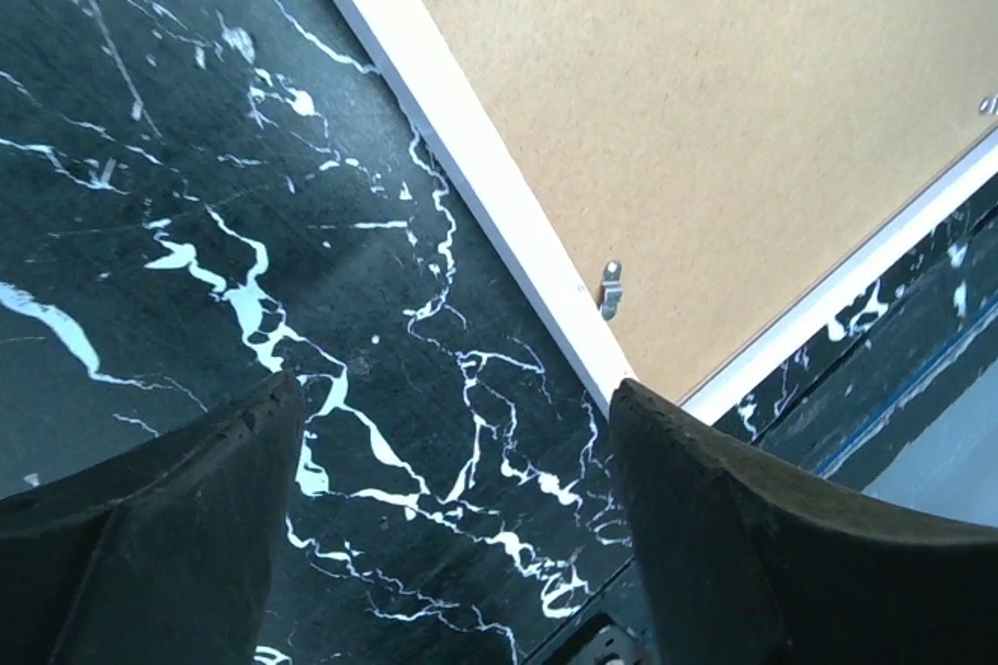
**my fingertips and the small metal clip at <611, 290>: how far apart in inches?**
4.5 inches

**How big is the gap between the gripper tips and the plain brown backing board at <732, 86> in inches?**
6.3 inches

